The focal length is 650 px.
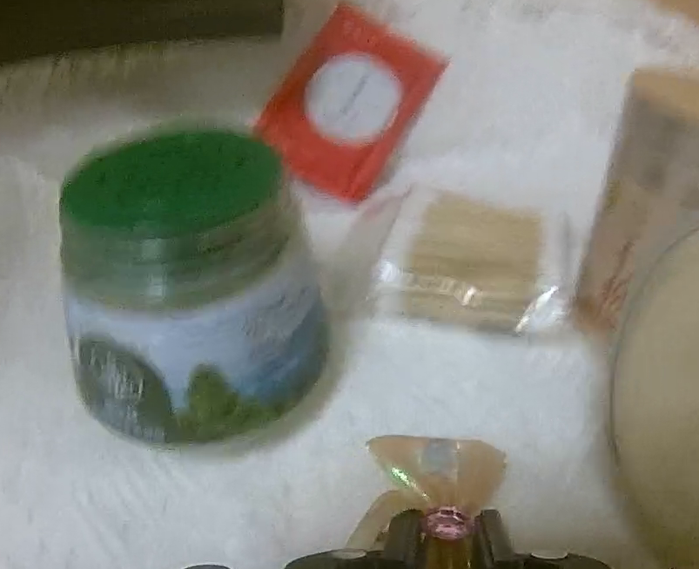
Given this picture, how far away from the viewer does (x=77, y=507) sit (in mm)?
176

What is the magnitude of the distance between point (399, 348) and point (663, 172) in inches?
4.37

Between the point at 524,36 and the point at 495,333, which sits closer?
the point at 495,333

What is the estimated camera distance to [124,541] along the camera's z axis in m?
0.168

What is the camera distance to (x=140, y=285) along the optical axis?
0.560ft

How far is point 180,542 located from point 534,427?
0.381 feet

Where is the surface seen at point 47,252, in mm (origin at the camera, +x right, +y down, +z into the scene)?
(-135, -18, 271)

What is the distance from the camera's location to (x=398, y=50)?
0.347 metres

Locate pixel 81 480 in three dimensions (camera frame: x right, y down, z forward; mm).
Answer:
(-85, 57, 184)

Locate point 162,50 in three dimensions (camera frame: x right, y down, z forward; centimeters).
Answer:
(-10.9, -13.7, 34.9)

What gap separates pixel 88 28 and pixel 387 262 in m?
0.189

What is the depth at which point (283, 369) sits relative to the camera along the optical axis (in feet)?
0.628

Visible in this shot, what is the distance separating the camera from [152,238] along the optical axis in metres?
0.166

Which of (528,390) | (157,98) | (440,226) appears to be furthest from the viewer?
(157,98)

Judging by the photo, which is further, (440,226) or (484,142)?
(484,142)

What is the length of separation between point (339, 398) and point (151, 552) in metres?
0.079

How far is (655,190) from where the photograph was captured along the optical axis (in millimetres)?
202

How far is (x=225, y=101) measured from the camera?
34.8 centimetres

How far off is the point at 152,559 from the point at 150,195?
0.326 feet

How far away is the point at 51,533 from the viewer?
0.168 m

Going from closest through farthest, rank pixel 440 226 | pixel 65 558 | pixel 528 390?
1. pixel 65 558
2. pixel 528 390
3. pixel 440 226

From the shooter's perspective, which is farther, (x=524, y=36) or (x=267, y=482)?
(x=524, y=36)

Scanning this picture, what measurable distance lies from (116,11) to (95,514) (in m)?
0.229
